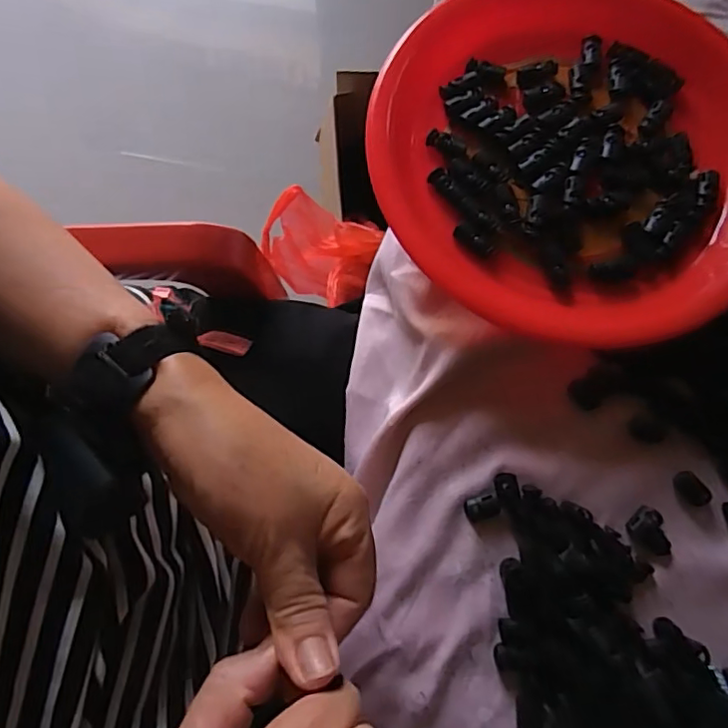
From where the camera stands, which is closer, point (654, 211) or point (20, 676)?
point (20, 676)

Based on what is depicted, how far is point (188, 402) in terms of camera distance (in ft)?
0.809

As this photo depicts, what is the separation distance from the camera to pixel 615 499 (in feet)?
1.128

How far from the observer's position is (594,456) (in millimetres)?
349

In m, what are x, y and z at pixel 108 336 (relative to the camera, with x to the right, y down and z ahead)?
(-0.118, -0.013, 0.259)

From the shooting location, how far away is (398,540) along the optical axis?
0.342 metres

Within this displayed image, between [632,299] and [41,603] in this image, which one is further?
[632,299]

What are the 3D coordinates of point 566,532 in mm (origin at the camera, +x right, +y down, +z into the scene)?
(119, 98, 336)

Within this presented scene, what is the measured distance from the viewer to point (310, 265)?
2.198ft

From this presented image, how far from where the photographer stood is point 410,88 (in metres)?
0.353

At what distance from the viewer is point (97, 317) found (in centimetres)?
26.1

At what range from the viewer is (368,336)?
42.0 centimetres

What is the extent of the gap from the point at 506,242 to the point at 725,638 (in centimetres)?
26.3

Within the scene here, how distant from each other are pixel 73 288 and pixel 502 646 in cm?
29.9

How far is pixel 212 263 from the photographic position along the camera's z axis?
37.9 centimetres

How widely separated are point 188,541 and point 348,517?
14.2 cm

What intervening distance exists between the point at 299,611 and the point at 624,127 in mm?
343

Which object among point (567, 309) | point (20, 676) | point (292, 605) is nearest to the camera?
point (292, 605)

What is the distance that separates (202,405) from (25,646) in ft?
0.458

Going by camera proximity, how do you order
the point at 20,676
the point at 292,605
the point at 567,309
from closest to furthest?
the point at 292,605, the point at 20,676, the point at 567,309

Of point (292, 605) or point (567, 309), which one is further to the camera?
point (567, 309)

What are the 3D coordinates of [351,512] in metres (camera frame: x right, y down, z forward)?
(-0.005, 0.065, 0.255)
